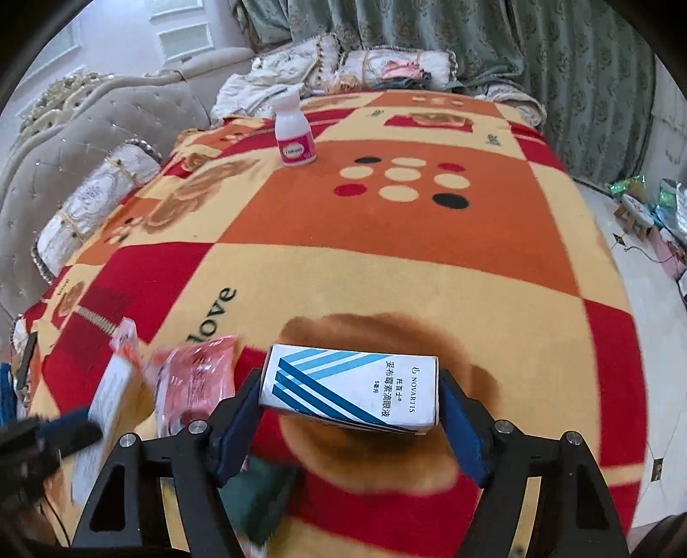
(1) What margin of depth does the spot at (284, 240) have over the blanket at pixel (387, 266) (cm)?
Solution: About 2.9 cm.
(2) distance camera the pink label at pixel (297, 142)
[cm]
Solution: About 23.9 cm.
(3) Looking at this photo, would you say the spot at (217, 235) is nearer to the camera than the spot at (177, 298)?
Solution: No.
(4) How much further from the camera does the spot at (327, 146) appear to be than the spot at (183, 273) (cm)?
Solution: About 9.9 cm.
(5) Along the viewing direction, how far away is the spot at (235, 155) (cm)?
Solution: About 32.7 cm.
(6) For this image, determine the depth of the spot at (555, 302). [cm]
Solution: About 11.7 cm.
